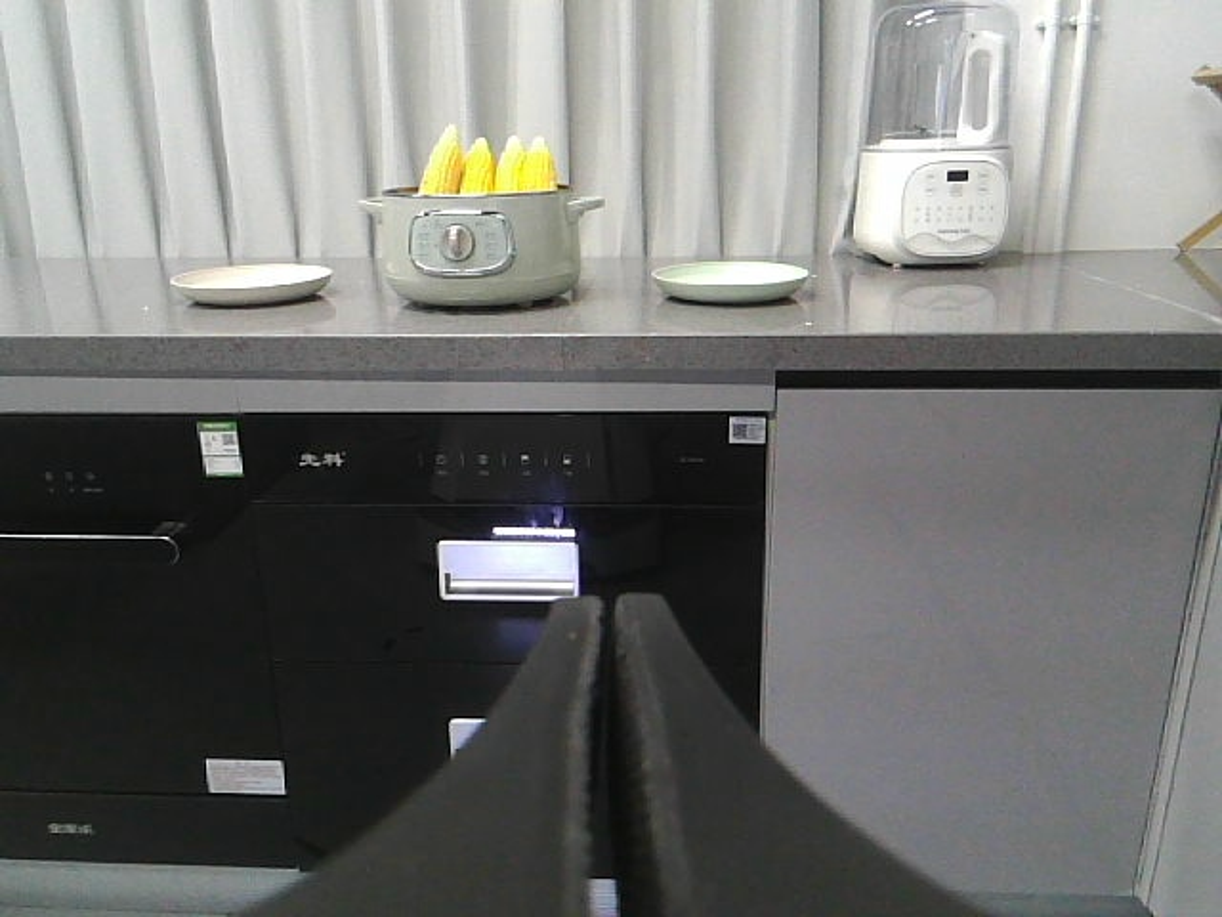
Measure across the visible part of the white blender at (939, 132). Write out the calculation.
Real size ≈ 20.4 cm
Edge pixels: (868, 129), (1007, 136)
Apparent size = sqrt((1007 - 868)^2 + (136 - 129)^2) = 139 px
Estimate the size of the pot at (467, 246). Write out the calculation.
Real size ≈ 23.4 cm
Edge pixels: (383, 248), (578, 245)
Apparent size = sqrt((578 - 383)^2 + (248 - 245)^2) = 195 px
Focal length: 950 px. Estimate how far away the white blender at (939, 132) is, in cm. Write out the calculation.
Distance = focal length * real size / apparent size = 950 * 20.4 / 139 = 139.4 cm
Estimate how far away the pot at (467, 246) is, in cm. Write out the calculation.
Distance = focal length * real size / apparent size = 950 * 23.4 / 195 = 114.0 cm
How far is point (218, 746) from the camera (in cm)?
120.8
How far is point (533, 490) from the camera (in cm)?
107.5
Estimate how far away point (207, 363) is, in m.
1.036
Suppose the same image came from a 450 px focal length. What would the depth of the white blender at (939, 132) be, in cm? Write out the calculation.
Distance = focal length * real size / apparent size = 450 * 20.4 / 139 = 66.0 cm
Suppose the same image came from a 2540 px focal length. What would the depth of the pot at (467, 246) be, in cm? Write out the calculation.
Distance = focal length * real size / apparent size = 2540 * 23.4 / 195 = 304.8 cm
